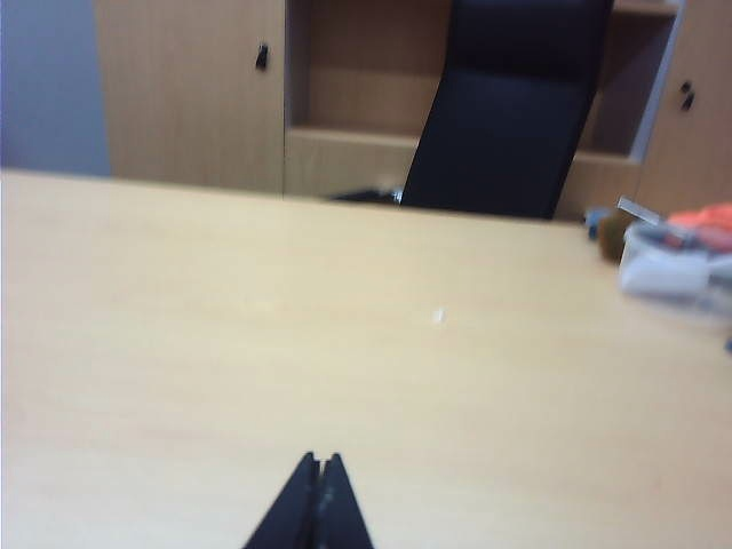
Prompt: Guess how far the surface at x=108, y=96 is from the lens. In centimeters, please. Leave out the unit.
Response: 153.5

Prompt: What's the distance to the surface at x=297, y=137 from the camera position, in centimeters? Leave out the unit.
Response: 156.3

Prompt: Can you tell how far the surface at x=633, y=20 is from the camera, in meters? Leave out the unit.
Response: 1.579

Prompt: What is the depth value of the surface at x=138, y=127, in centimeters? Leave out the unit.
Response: 156.4

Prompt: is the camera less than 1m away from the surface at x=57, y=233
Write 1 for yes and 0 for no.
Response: 1

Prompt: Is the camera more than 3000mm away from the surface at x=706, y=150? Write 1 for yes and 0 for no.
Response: 0

